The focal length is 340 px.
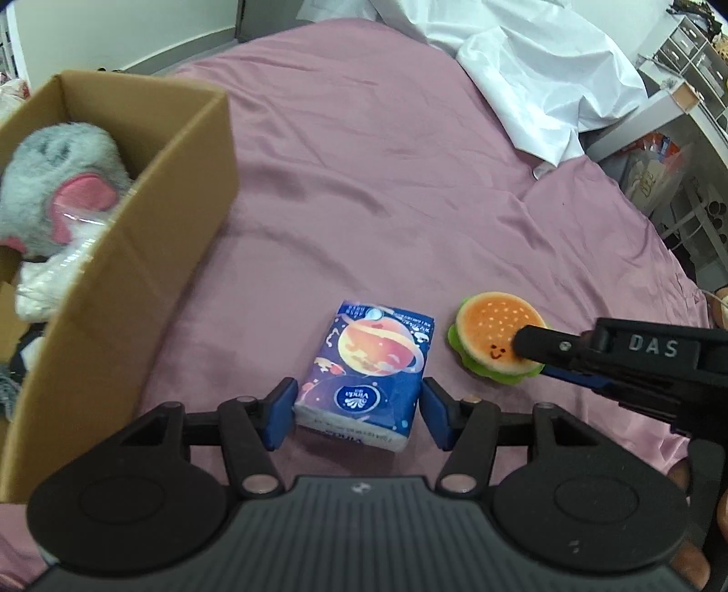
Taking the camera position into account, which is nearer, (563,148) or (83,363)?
(83,363)

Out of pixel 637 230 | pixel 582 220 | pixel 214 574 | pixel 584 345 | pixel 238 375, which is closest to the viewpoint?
pixel 214 574

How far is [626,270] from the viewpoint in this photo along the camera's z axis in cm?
29.8

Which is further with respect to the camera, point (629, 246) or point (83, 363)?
point (629, 246)

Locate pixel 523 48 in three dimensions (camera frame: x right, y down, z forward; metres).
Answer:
(0.286, -0.444, 0.412)

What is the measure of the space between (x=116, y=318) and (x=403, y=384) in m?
0.121

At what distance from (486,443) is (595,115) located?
0.640 metres

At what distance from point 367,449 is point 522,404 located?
10.6 centimetres

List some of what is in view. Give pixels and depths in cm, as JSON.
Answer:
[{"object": "cardboard box", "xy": [137, 255], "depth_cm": 11.2}, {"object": "plush burger", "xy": [496, 337], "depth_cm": 18.7}, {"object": "crumpled white sheet", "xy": [523, 64], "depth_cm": 43.4}, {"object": "blue tissue pack", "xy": [371, 371], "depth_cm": 14.0}, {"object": "pink bedsheet", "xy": [373, 182], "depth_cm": 24.9}]

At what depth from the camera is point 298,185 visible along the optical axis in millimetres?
226

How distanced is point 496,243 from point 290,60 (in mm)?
301

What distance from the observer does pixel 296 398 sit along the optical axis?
0.131 m

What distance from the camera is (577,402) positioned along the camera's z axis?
0.676 feet

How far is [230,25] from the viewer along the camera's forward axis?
1026 millimetres

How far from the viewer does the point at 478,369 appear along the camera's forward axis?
19.1 centimetres

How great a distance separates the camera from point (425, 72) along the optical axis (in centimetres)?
36.0

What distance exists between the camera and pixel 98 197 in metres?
0.147

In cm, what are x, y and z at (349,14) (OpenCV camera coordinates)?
(-2.2, -58.5, 49.9)
